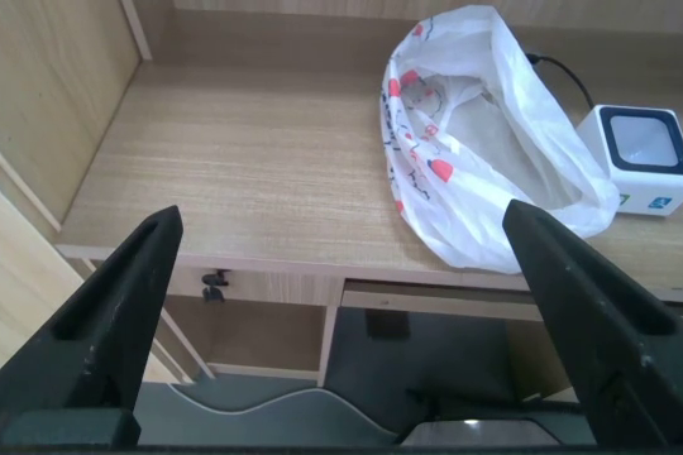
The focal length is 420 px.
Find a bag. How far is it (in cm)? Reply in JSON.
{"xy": [483, 145], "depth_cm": 52.6}
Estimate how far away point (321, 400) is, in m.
1.016
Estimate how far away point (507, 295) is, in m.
0.498
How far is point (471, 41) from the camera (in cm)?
52.1
